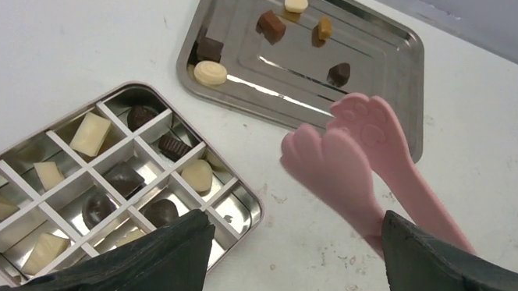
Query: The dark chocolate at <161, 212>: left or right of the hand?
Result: left
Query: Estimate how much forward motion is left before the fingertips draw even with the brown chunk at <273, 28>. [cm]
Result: 36.6
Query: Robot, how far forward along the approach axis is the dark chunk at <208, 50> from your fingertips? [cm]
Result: 29.6
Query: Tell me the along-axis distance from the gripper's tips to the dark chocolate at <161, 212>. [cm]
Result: 8.8
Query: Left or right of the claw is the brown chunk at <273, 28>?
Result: left
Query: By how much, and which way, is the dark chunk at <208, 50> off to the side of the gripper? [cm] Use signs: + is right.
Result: -11.5
